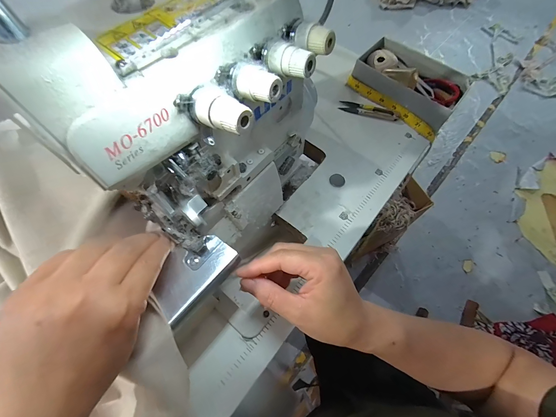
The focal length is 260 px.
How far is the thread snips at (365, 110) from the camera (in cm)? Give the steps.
Endpoints: (340, 107), (398, 119)
Real span ≈ 10.5 cm
Apparent span = sqrt((398 - 340)^2 + (119 - 107)^2) = 59 px
Distance = focal length * real span / apparent span = 260 * 10.5 / 59 = 46.3 cm
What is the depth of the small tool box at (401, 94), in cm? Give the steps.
Endpoints: (363, 54), (451, 114)
Real span ≈ 18.7 cm
Apparent span = sqrt((451 - 363)^2 + (114 - 54)^2) = 107 px
Distance = focal length * real span / apparent span = 260 * 18.7 / 107 = 45.4 cm
